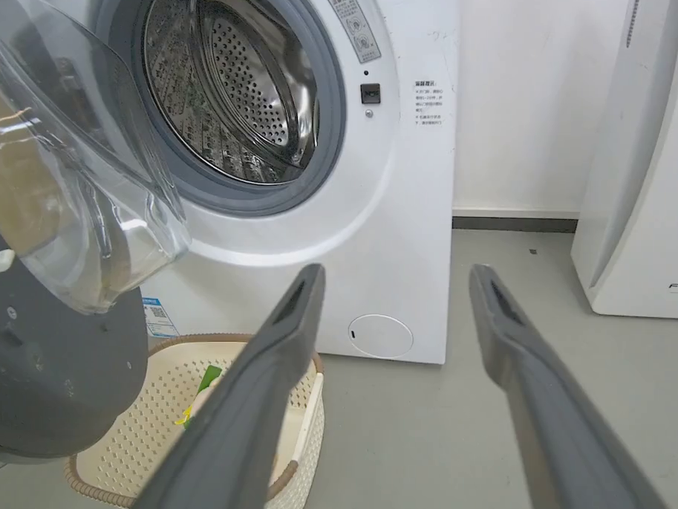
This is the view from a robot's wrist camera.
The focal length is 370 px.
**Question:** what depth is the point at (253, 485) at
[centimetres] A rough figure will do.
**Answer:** 6

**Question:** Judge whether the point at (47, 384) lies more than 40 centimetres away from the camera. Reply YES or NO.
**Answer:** NO

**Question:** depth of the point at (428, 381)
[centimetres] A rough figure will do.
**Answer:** 64

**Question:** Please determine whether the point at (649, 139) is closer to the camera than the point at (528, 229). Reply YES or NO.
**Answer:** YES

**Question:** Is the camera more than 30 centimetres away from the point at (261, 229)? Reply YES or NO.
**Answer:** YES

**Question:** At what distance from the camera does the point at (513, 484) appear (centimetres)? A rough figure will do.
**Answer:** 48

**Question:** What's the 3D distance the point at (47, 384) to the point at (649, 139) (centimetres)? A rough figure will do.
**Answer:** 74

